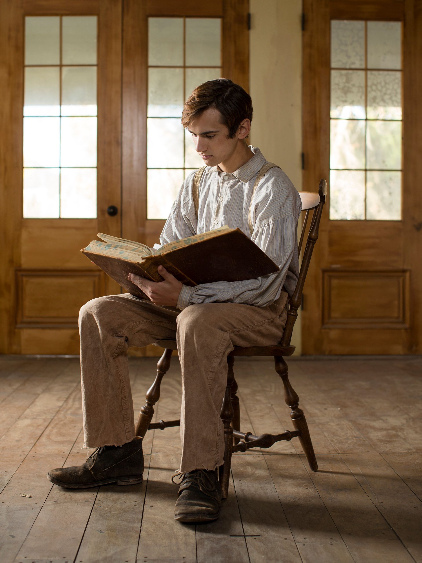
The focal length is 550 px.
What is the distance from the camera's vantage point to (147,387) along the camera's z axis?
9.22 feet

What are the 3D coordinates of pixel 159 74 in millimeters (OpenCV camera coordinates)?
(-330, -1336, 3541)

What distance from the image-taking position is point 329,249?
11.8ft

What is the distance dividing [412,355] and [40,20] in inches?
128

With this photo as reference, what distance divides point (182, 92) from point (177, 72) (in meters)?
0.14

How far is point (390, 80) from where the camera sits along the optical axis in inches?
142

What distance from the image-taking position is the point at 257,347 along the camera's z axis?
159 centimetres

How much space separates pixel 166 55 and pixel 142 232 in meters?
1.15

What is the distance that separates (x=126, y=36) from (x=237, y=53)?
715 millimetres

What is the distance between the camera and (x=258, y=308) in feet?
5.02

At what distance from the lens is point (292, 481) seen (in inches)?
64.4

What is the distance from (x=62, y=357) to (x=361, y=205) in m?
2.19

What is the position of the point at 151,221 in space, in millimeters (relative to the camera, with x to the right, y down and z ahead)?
(-382, -391, 3551)

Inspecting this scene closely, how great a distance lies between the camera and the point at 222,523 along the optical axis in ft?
4.46

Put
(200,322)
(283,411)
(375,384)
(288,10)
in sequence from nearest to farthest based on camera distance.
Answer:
1. (200,322)
2. (283,411)
3. (375,384)
4. (288,10)

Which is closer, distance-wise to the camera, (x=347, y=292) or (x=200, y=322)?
(x=200, y=322)

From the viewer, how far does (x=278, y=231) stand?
1545mm

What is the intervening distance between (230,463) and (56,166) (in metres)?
2.62

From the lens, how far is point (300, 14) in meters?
3.51

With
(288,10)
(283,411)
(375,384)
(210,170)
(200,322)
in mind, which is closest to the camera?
(200,322)

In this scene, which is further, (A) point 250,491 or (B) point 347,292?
(B) point 347,292

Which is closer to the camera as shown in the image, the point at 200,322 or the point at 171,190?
the point at 200,322

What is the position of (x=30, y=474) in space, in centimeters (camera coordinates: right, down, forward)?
(-55, 59, 167)
